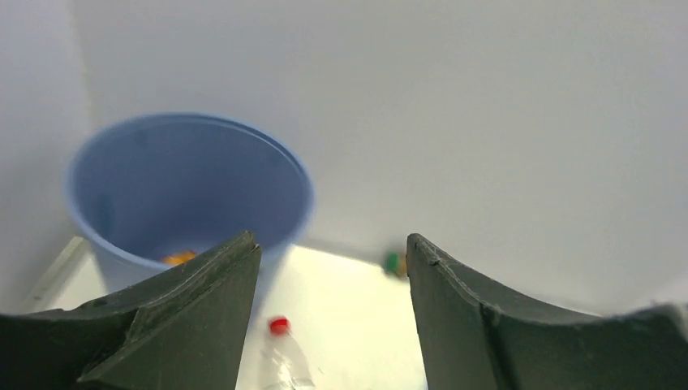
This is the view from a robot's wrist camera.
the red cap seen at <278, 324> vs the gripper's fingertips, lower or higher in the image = lower
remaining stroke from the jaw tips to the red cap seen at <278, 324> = 11 cm
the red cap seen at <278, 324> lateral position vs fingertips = left 9 cm
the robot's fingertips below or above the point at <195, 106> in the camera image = below
